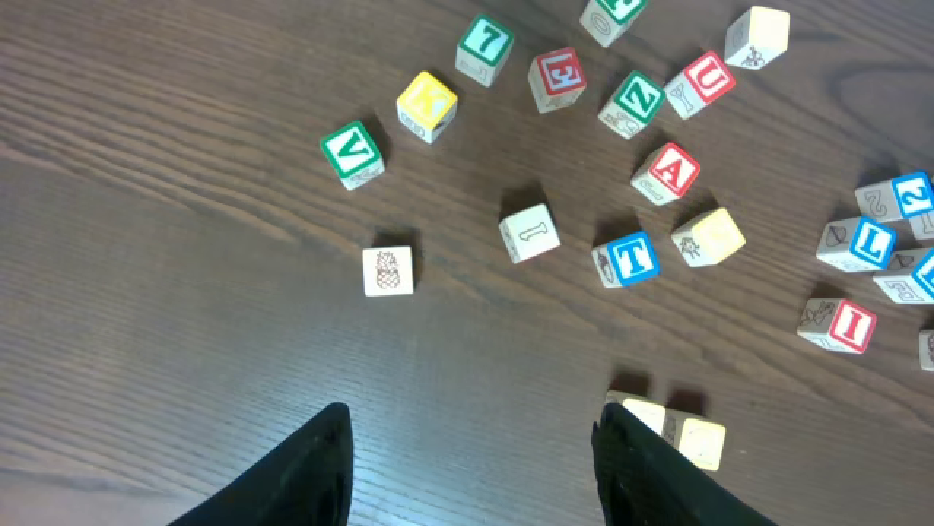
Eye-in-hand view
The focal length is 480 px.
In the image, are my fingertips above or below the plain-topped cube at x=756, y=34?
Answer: below
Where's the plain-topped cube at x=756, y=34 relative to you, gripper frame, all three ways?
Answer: 0.207 metres right, 0.072 metres up, 0.308 metres forward
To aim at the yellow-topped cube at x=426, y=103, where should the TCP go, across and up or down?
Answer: 0.028 metres left, 0.030 metres up
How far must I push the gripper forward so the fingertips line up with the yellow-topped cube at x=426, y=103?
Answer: 0.256 metres
